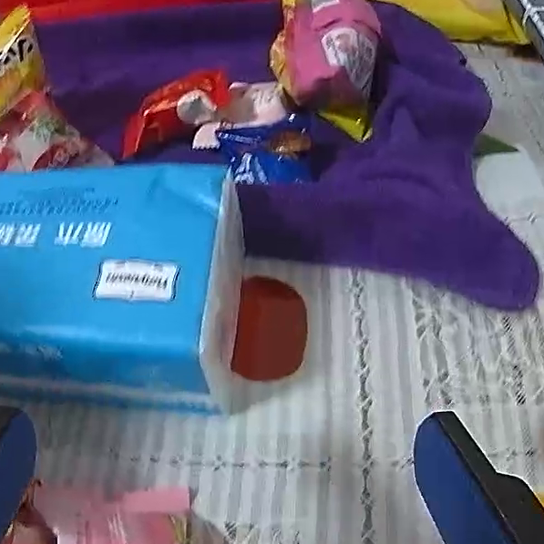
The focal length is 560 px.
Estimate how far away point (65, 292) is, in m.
0.183
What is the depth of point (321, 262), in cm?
25.2
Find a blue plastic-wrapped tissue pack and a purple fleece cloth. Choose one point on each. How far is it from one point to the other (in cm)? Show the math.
Blue plastic-wrapped tissue pack: at (87, 285), depth ≈ 18.3 cm
Purple fleece cloth: at (396, 203), depth ≈ 22.3 cm
Difference in the image plane ≈ 12.1 cm
Depth difference = 22.3 − 18.3 = 4.0 cm
Total distance = √(difference in the image plane² + depth difference²) = √(12.1² + 4.0²) = 12.7 cm
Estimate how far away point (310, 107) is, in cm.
30.3
